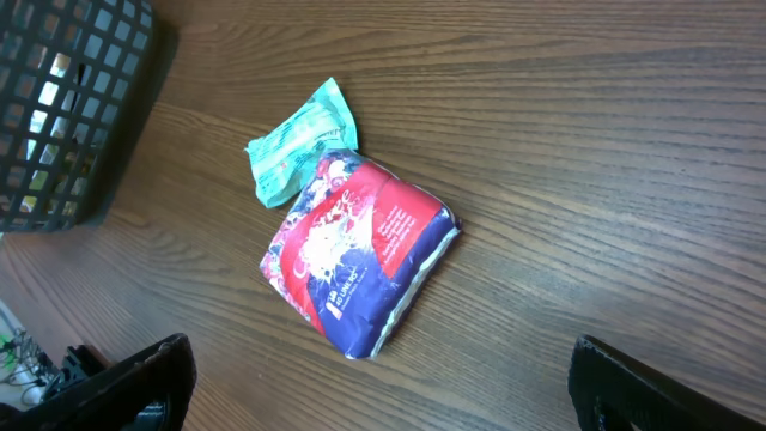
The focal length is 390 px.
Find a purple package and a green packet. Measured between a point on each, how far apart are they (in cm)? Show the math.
Purple package: at (368, 232), depth ~ 28.4 cm
Green packet: at (317, 131), depth ~ 35.8 cm
Gap across the image ~ 10.2 cm
Depth gap = 35.8 - 28.4 = 7.4 cm
Straight-line distance = sqrt(gap across the image**2 + depth gap**2) = sqrt(10.2**2 + 7.4**2) = 12.6 cm
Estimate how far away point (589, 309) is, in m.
0.259
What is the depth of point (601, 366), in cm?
8.1
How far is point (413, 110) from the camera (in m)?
0.350
